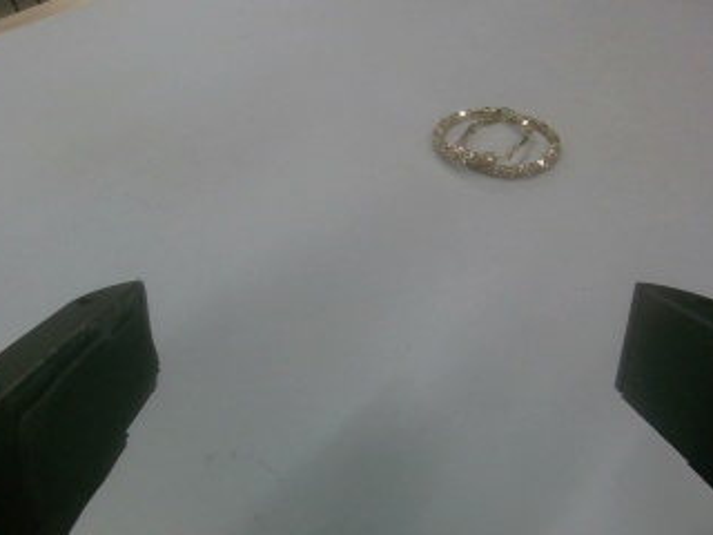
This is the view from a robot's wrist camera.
### What's the depth to the spot at column 281, row 471? Use inches.
5.5

### the spot at column 232, row 228 or the spot at column 38, row 377 nearer to camera
spot at column 38, row 377

### The spot at column 108, row 241 and the spot at column 399, row 302: which one is nearer to the camera?
spot at column 399, row 302

### What's the range from the camera to the spot at column 241, row 103? Use inches.
10.2

